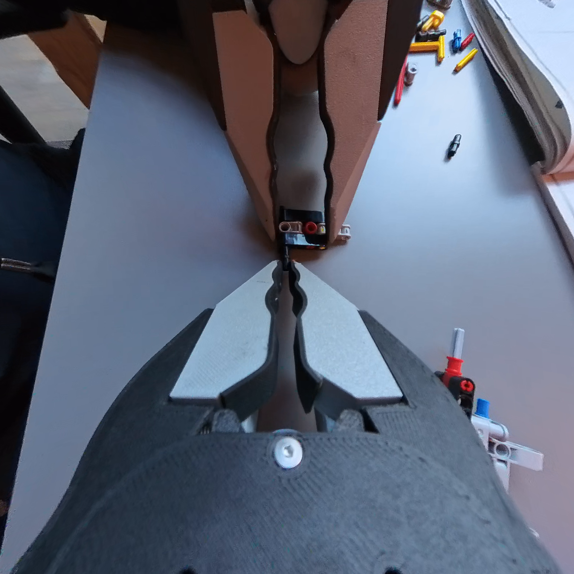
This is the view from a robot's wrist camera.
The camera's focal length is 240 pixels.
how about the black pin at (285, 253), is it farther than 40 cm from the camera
No
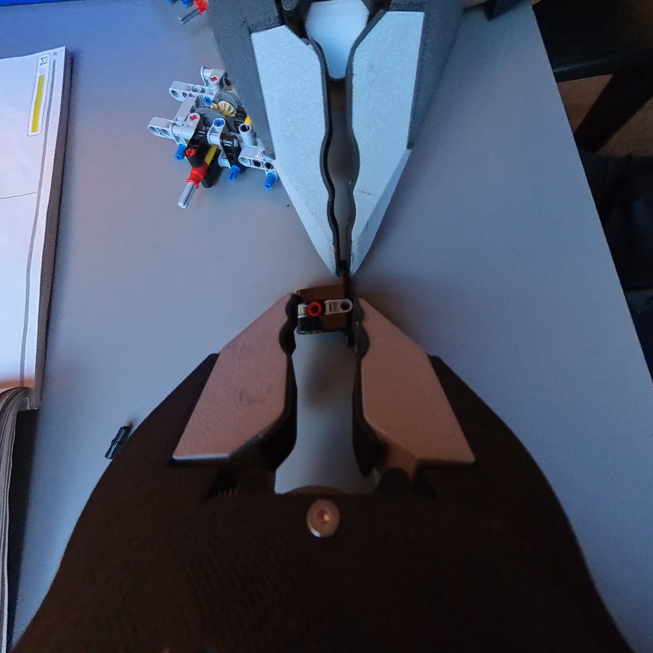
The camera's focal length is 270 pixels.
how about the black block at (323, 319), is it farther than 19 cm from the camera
No
